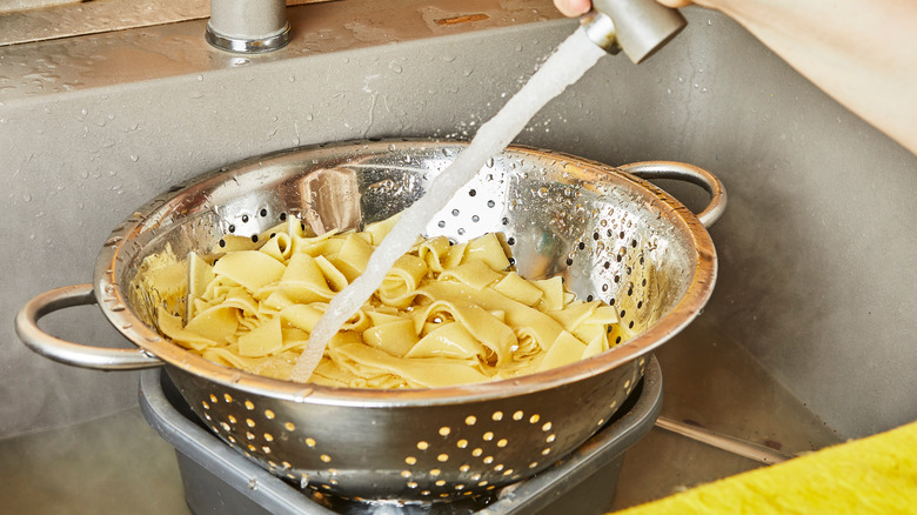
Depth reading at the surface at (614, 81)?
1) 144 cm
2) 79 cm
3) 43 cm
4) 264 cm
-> 2
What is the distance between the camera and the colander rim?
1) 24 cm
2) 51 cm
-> 2
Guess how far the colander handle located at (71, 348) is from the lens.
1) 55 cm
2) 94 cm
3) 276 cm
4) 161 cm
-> 1
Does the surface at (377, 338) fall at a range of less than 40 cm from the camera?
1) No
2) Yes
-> 1
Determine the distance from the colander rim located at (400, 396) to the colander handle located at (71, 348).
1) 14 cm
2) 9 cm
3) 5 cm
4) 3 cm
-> 1
